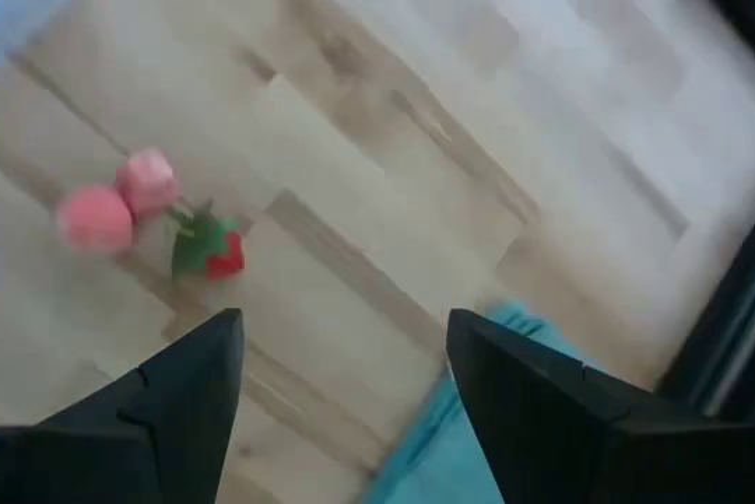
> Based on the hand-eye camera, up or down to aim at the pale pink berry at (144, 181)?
up
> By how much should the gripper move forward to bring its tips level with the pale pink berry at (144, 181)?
roughly 11.0 centimetres
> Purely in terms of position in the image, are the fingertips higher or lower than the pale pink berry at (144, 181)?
lower
